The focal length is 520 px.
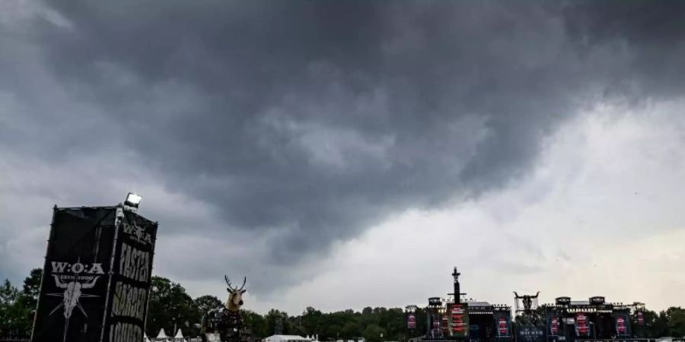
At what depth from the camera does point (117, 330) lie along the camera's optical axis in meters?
22.7

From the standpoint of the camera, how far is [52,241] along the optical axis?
22547 millimetres

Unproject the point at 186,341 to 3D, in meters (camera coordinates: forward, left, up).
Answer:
(52.84, 15.80, -17.26)

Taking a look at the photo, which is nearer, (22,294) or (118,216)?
(118,216)

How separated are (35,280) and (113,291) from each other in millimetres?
66153

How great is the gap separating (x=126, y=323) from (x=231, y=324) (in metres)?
14.4

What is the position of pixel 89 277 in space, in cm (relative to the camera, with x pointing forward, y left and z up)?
(2223, 1075, -454)

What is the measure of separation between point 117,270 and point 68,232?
276 cm

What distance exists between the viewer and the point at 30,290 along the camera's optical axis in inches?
2975

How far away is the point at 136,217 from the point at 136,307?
4155 millimetres

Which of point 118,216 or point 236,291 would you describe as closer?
point 118,216

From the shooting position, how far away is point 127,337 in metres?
23.3

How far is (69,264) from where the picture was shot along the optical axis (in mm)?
22328

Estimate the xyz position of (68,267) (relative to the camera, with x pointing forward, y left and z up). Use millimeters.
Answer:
(22266, 11677, -4130)

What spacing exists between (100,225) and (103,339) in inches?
189

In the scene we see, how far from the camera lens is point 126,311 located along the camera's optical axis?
76.8 ft

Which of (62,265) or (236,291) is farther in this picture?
(236,291)

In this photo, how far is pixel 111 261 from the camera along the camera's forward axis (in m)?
22.2

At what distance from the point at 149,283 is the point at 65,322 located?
4.28 m

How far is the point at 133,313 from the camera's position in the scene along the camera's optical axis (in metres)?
24.0

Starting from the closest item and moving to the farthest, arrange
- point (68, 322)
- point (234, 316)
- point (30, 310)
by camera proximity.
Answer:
1. point (68, 322)
2. point (234, 316)
3. point (30, 310)

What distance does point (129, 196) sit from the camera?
24.0 meters

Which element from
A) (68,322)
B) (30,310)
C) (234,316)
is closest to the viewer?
(68,322)
